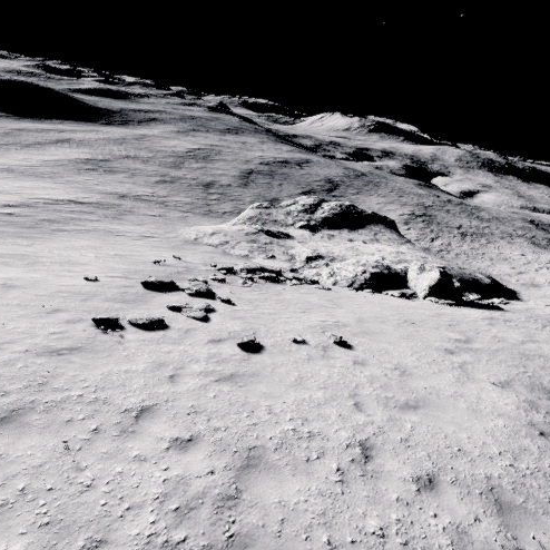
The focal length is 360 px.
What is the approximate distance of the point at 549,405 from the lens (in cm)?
996

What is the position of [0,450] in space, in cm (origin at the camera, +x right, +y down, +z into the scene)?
(-408, 259, 524)

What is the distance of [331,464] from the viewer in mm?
6352

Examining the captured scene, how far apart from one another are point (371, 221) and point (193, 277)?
106 feet

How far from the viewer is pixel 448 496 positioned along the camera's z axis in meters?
6.27

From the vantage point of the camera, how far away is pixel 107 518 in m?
4.67

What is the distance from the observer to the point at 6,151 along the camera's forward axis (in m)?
59.9

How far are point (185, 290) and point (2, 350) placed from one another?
288 inches

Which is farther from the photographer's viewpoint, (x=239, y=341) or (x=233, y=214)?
(x=233, y=214)

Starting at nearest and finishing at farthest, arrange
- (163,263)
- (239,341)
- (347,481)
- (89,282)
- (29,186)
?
(347,481) < (239,341) < (89,282) < (163,263) < (29,186)

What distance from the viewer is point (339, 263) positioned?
2700 cm

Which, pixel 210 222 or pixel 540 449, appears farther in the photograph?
pixel 210 222

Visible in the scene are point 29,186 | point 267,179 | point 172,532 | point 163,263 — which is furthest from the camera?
point 267,179

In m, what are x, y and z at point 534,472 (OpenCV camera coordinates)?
(4.77, 3.61, 7.24)

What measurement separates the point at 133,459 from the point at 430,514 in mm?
4596

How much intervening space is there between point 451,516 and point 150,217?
3437 centimetres

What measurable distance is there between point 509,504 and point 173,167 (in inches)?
2781

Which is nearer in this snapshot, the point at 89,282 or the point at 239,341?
the point at 239,341

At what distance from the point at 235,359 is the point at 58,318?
5.33m

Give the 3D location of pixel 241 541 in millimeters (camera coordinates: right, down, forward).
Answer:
(-448, 3346, 4760)

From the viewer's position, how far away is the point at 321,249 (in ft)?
106

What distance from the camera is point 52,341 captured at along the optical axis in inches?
341

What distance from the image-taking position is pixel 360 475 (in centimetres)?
624
